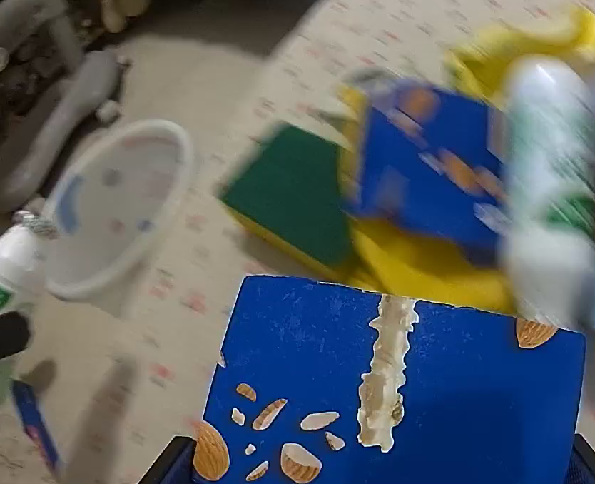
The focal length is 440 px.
please estimate depth for pixel (x=538, y=118)
[A] 90 mm [B] 53 mm [C] 152 mm
C
please estimate depth for pixel (x=464, y=203)
[A] 54 mm [B] 97 mm [C] 174 mm [D] 312 mm
C
Range to pixel (x=100, y=17)?
[A] 1427 mm [B] 548 mm [C] 884 mm [D] 2302 mm
A
How far is pixel (x=138, y=54) from me, looking through this camera?
[A] 1336 mm [B] 2458 mm
A
distance from camera to pixel (x=551, y=417)?
[A] 77 mm [B] 131 mm
A
What distance is pixel (x=270, y=325) from the camera at?
[A] 409 mm [B] 209 mm [C] 107 mm [D] 798 mm
C
Estimate how far pixel (x=464, y=203) lies from pixel (x=127, y=287) in the physical scene.
[A] 122 mm [B] 255 mm
B
Pixel (x=127, y=287): more than 600 mm from the lens or not?
[A] No [B] Yes
A
